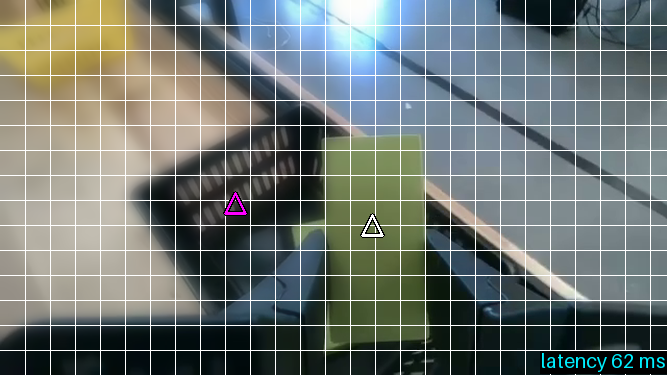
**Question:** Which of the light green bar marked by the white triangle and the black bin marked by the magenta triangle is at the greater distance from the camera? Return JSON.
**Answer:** {"result": "black bin"}

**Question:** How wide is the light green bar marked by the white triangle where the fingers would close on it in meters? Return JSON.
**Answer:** {"result_m": 0.029}

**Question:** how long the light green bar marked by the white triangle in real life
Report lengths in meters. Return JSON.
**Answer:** {"result_m": 0.061}

